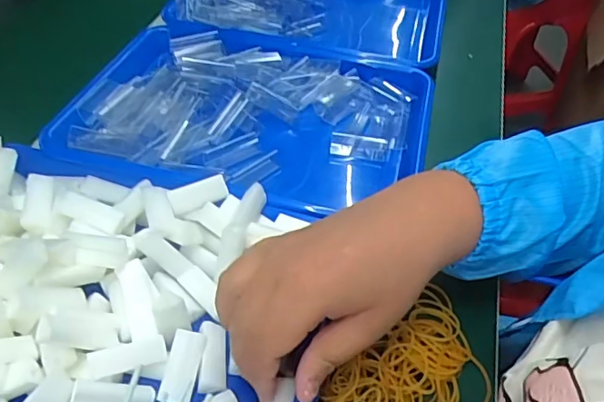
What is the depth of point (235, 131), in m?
0.48
